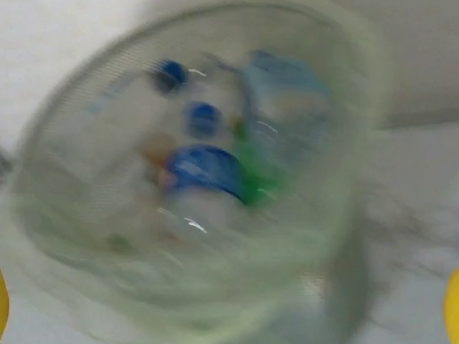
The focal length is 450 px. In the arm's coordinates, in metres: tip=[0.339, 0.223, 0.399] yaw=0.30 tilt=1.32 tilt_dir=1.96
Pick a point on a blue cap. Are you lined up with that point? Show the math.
Blue cap: pixel (203, 115)
Spot straight below the gripper: below the image
Error right in the image ≈ -0.069 m
Error up in the image ≈ 0.242 m
Image right, in the arm's axes = (cos(yaw), sin(yaw)) = (cos(0.30), sin(0.30)) = (0.955, 0.296)
Image up, in the arm's axes = (-sin(yaw), cos(yaw)) = (-0.296, 0.955)
Move = error right × image right + error up × image up = -0.069 × (0.955, 0.296) + 0.242 × (-0.296, 0.955) = (-0.138, 0.211) m
New position = tip + move = (0.339, 0.223) + (-0.138, 0.211) = (0.201, 0.434) m
Distance to move = √((-0.138)² + 0.211²) = 0.252 m
Lined up (within 0.02 m)? 0.252 ≥ 0.02, so no
